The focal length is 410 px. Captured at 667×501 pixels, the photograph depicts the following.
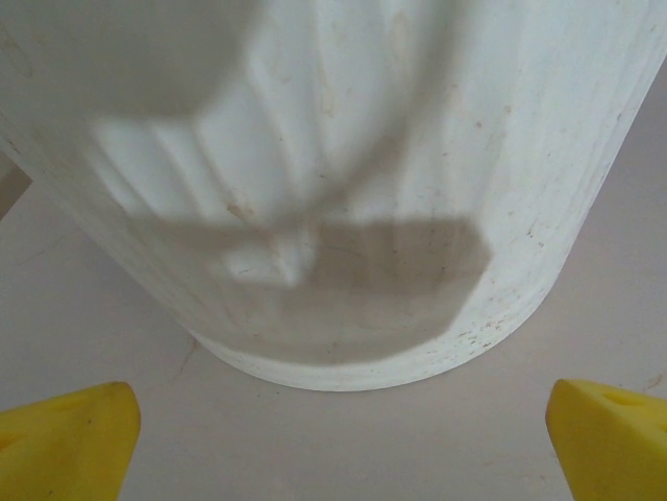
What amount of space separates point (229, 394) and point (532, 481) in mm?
116

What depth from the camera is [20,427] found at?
0.07m

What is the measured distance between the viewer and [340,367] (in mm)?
144

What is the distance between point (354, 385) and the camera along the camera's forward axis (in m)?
0.16

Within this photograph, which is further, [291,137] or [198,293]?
[198,293]

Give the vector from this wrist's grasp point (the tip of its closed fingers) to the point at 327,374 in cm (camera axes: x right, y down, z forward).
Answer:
(-0.4, 1.1, 5.6)

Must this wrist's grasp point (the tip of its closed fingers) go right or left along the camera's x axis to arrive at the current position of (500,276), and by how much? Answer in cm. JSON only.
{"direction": "right", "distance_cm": 4.6}

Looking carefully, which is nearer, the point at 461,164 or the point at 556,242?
the point at 461,164

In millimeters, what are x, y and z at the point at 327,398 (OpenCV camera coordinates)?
(-3, 59, 163)

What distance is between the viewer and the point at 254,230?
86 mm

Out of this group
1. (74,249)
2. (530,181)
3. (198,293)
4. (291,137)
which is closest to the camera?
(291,137)

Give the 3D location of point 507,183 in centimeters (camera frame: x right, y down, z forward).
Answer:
(3.6, -1.4, 8.5)

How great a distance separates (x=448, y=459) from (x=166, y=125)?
0.14m

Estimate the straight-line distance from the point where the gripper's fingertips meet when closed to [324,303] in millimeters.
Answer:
26

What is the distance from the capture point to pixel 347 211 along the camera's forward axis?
0.08m

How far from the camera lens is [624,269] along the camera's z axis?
17.7 centimetres

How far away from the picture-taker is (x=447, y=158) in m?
0.07

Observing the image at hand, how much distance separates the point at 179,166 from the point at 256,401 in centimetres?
12.2

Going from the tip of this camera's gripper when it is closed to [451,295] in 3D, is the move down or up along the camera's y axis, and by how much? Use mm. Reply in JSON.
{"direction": "up", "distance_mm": 22}

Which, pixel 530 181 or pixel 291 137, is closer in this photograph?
pixel 291 137

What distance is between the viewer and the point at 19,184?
0.33m

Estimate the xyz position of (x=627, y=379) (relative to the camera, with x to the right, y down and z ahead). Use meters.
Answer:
(0.107, 0.047, 0.147)

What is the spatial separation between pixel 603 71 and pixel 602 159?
0.04m

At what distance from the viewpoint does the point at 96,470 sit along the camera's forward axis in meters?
0.08

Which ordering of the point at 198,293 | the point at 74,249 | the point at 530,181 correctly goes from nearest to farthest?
the point at 530,181 < the point at 198,293 < the point at 74,249

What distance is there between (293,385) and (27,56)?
0.14 metres
